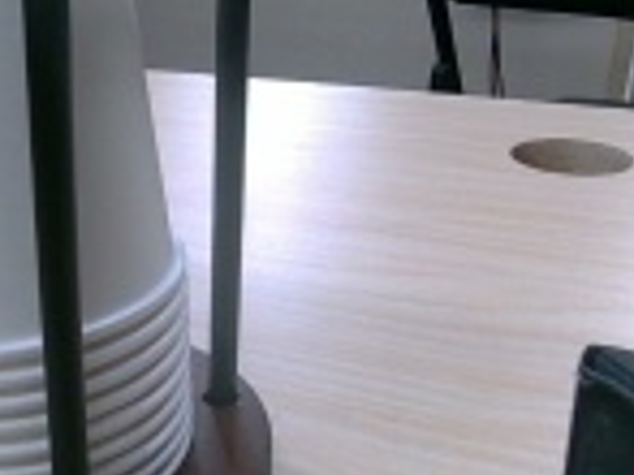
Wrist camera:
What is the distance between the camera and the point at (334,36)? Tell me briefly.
It's about 164.4 cm away.
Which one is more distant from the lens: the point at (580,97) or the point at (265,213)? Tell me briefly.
The point at (580,97) is deeper.
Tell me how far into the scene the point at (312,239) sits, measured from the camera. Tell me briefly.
The camera is 33.8 cm from the point at (312,239).
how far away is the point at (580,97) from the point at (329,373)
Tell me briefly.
The distance is about 138.5 cm.
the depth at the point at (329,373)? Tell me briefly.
25.6 cm.
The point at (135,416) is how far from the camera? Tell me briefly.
The depth is 17.4 cm.
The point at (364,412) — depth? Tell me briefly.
It's roughly 23.9 cm from the lens.
